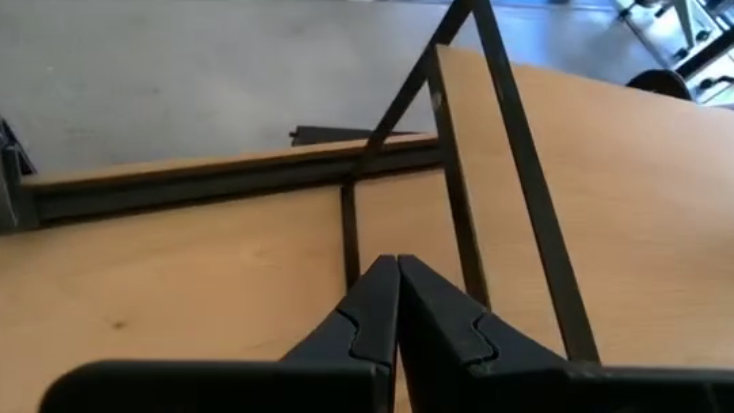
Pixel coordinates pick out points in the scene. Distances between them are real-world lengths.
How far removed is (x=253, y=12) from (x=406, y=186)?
1.444 m

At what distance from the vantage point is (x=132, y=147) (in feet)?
3.831

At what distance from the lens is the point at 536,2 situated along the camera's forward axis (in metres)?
2.251

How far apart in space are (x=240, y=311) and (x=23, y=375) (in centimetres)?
11.2

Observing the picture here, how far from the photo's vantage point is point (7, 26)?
1.197m

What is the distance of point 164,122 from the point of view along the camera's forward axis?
1.236 metres

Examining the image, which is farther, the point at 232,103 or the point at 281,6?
the point at 281,6

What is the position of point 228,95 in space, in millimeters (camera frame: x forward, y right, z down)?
(1355, -435, -347)

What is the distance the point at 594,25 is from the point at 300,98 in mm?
1796

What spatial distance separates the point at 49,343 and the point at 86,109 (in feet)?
3.839

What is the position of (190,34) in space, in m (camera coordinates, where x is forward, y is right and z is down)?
(1.408, -0.581, -0.565)

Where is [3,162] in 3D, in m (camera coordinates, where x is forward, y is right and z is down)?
(0.228, -0.197, -0.024)

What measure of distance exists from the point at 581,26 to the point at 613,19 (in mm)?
304

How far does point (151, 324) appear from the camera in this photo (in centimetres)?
24.8

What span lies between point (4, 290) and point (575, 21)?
262.9 cm

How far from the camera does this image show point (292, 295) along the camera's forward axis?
283 mm

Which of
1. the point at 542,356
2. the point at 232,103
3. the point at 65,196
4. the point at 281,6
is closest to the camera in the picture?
the point at 542,356

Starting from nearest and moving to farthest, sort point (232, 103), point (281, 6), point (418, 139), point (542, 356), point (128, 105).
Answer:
point (542, 356)
point (418, 139)
point (128, 105)
point (232, 103)
point (281, 6)

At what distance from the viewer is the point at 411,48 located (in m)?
1.755

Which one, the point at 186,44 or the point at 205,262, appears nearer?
the point at 205,262

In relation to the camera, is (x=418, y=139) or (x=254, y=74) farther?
(x=254, y=74)

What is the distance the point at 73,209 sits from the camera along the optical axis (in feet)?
0.825

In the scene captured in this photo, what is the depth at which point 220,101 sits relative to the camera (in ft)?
4.380
